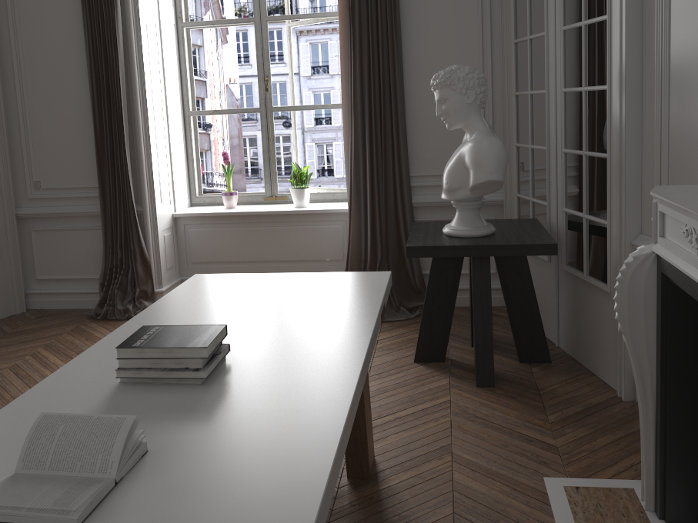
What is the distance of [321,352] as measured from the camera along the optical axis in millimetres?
2069

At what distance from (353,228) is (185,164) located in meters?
1.74

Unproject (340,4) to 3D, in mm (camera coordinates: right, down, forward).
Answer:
(-58, -1764, 4536)

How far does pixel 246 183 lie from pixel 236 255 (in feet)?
10.5

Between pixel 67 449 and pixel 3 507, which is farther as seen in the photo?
pixel 67 449

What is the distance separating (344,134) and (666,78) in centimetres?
235

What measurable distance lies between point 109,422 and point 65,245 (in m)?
4.25

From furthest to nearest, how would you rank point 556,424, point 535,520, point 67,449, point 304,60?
point 304,60 → point 556,424 → point 535,520 → point 67,449

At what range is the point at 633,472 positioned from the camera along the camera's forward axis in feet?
9.08

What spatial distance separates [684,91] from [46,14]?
4410mm

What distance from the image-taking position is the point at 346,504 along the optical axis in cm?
264

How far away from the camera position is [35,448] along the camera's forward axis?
145 cm

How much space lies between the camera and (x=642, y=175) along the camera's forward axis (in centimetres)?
313

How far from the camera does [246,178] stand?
8.56 m

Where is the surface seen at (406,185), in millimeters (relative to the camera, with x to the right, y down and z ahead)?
(409, -538, 4793)

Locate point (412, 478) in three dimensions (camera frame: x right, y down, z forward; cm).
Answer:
(25, 86, 280)

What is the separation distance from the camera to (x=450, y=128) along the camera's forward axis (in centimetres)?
360

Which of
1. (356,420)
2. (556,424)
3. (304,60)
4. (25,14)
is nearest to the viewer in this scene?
(356,420)

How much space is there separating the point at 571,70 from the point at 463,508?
230cm

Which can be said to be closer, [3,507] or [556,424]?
[3,507]

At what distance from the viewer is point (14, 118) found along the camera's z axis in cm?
516

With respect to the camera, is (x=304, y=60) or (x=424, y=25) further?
(x=304, y=60)

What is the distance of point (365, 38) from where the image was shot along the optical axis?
15.0 feet
